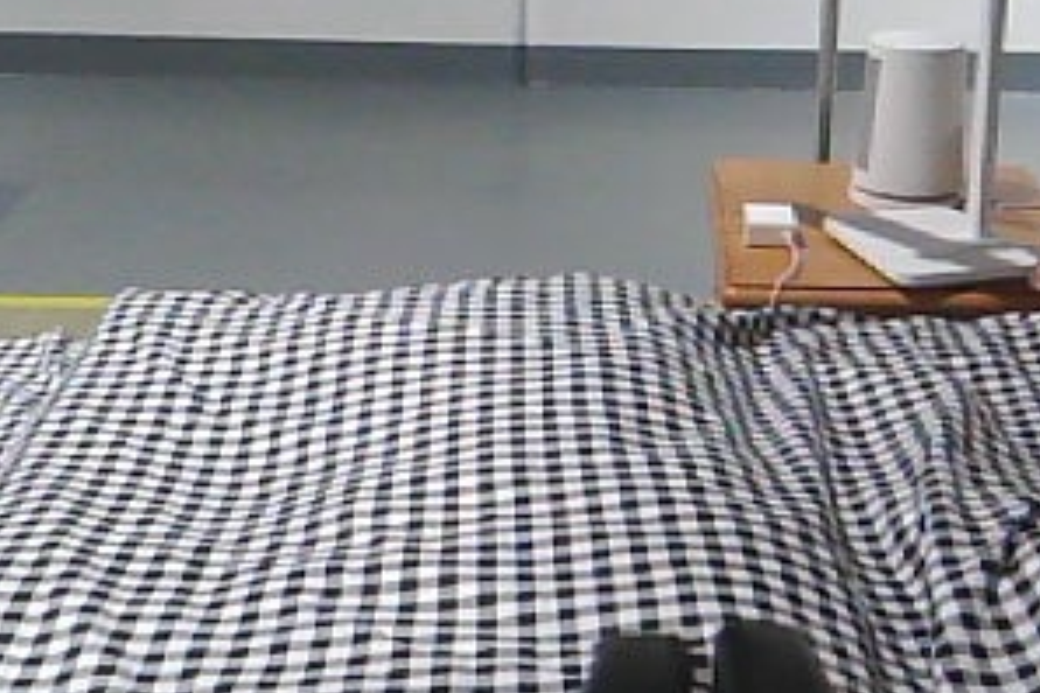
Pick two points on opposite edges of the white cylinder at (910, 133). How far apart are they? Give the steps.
True size ≈ 18.6 cm
Edges: (907, 200), (916, 32)
Size in the image = √((916 - 907)² + (200 - 32)²) = 168 px
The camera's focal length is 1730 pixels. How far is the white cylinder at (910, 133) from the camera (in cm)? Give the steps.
Depth = focal length × true size / size in the image = 1730 × 18.6 / 168 = 191.5 cm
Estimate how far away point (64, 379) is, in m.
1.285
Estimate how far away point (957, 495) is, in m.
1.115
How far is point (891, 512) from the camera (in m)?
1.121
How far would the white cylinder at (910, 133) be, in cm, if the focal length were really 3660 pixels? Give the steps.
Depth = focal length × true size / size in the image = 3660 × 18.6 / 168 = 405.2 cm
